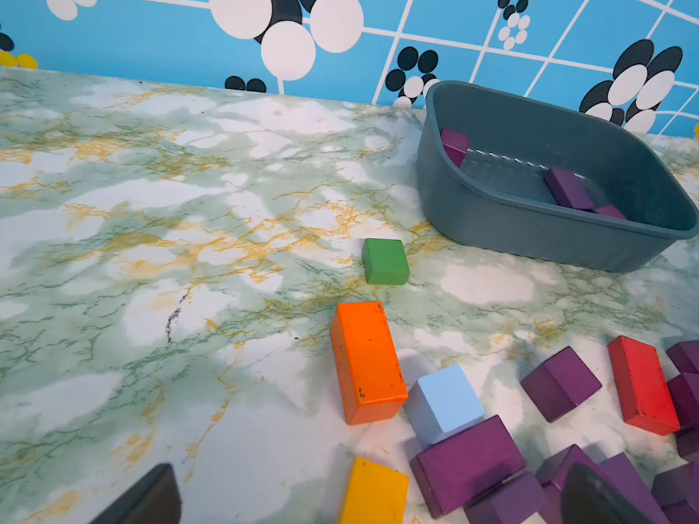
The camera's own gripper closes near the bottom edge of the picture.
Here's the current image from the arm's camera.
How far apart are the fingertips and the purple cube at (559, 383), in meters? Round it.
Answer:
0.19
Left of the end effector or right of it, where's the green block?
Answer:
right
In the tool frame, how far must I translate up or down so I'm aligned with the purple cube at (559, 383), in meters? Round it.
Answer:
down 0.09
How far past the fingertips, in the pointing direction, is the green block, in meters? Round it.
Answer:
0.20
